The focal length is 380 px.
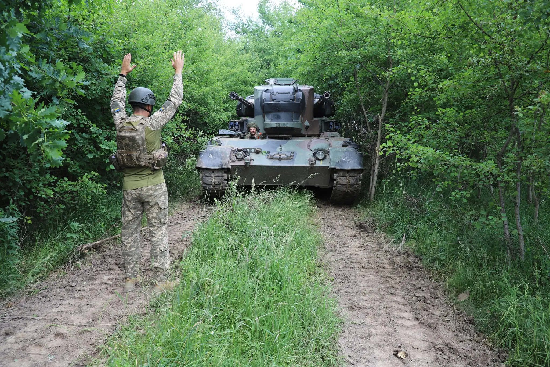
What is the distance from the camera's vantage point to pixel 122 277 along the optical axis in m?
4.10

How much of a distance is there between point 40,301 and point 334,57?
622cm

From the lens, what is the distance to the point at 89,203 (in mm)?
5105

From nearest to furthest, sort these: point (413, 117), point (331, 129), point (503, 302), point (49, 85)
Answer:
point (49, 85)
point (503, 302)
point (413, 117)
point (331, 129)

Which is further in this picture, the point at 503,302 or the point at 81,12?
the point at 81,12

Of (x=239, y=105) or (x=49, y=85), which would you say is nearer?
(x=49, y=85)

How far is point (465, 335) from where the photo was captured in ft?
10.4

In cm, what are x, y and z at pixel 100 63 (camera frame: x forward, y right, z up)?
(472, -216, 147)

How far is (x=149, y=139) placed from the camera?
3750 millimetres

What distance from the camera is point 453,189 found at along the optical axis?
6.48 m

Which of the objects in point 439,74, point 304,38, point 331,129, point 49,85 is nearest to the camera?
point 49,85

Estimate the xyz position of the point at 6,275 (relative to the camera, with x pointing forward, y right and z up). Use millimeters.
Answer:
(3754, -2636, -900)

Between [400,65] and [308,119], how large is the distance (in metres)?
2.83

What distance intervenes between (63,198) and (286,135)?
15.8ft

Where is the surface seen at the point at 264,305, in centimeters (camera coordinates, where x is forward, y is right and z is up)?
(296, -8, -94)

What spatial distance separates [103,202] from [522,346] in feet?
17.3

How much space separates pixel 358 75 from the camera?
8.12 meters

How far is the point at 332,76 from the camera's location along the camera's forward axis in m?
10.9

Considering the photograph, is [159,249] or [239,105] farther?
[239,105]

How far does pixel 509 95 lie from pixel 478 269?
1.79 m

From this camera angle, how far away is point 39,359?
8.52ft

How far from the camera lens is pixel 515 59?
3303mm

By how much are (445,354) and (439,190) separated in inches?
72.8
